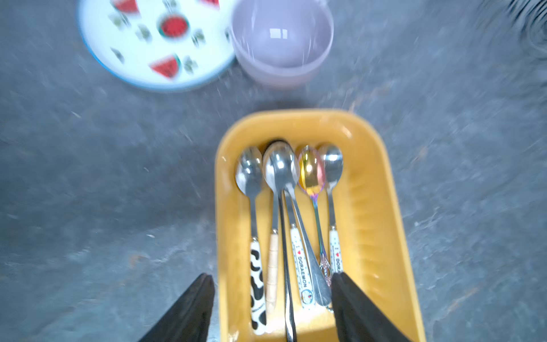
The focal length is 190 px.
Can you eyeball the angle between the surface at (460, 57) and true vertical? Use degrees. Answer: 90
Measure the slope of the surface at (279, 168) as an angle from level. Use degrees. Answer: 19
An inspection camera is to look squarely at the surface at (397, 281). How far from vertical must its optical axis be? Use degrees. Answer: 87
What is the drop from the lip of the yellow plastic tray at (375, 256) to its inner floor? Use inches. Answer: 2.5
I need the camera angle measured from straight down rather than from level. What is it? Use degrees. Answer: 15
